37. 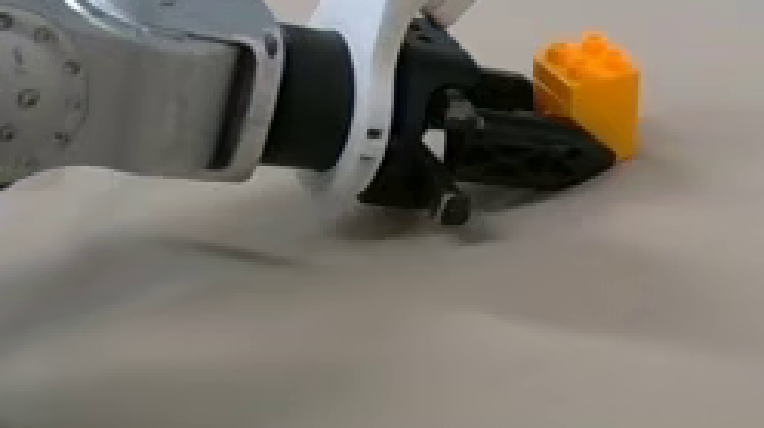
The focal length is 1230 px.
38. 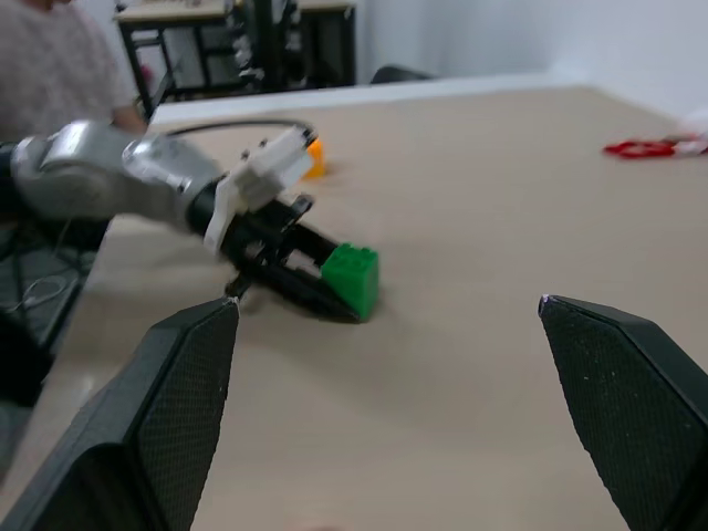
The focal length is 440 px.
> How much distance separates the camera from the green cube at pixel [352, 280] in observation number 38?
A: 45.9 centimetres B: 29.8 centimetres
B: 29.8 centimetres
